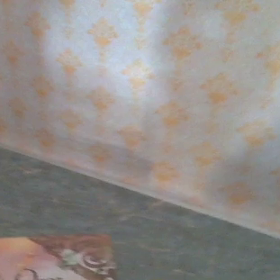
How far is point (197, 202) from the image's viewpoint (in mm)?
710

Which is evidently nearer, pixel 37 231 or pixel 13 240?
pixel 13 240

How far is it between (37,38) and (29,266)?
1.498 feet

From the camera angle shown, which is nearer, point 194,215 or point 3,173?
point 194,215

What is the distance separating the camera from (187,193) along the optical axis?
0.711 meters

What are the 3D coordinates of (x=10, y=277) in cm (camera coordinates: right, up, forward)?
(-15.7, -16.8, 40.1)

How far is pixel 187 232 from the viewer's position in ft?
2.032

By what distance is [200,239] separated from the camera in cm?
60.9

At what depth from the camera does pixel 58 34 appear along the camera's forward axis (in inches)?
26.42

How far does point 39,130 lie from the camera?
31.17 inches

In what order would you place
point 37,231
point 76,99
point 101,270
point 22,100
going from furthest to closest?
point 22,100 → point 76,99 → point 37,231 → point 101,270

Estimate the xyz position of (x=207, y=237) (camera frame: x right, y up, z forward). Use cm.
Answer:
(11.4, -16.8, 61.3)

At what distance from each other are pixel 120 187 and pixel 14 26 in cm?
38.9

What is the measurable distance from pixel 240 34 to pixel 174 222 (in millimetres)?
325

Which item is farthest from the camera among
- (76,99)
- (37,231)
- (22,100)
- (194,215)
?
(22,100)

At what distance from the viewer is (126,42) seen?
2.061 feet

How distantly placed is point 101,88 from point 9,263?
37.9cm

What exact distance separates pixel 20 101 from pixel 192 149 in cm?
39.5

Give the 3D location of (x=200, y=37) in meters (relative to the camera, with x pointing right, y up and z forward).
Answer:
(0.091, 0.159, 0.581)

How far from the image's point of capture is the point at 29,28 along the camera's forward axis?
27.09 inches

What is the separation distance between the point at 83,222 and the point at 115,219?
5.9cm

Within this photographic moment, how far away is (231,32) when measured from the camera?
22.10 inches
